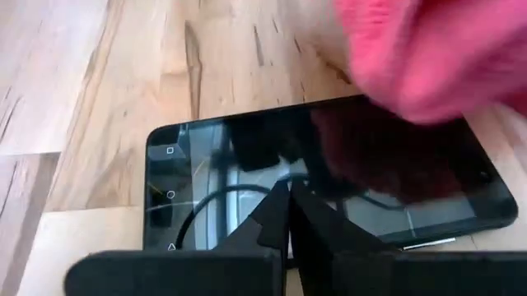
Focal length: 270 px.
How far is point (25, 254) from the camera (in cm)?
9.9
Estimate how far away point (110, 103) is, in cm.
12.3
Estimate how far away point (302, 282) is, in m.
0.084
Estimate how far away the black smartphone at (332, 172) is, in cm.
10.4
